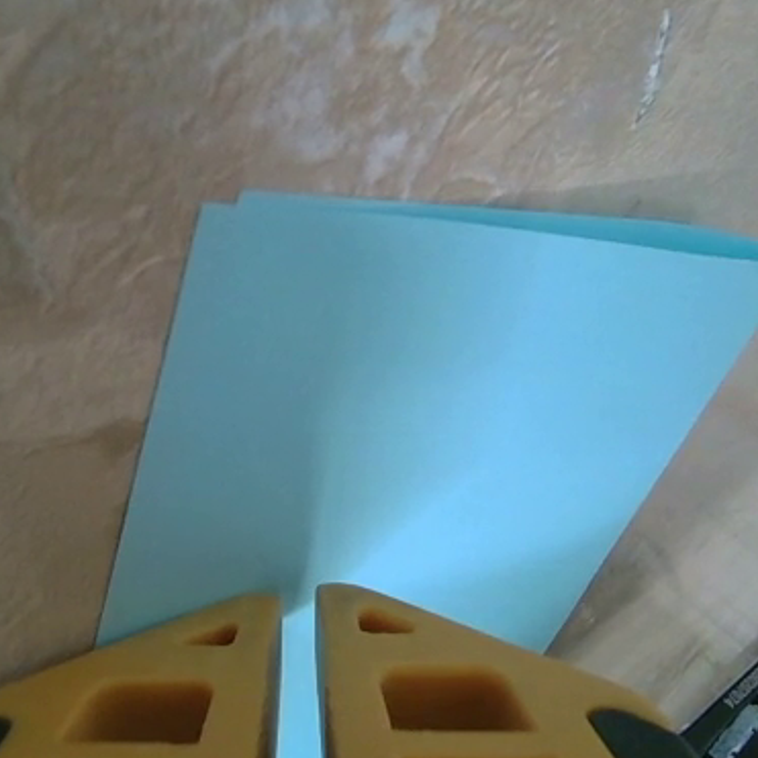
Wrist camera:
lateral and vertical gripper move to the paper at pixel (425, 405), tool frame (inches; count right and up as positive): (0.6, 1.0)
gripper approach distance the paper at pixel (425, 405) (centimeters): 0.6
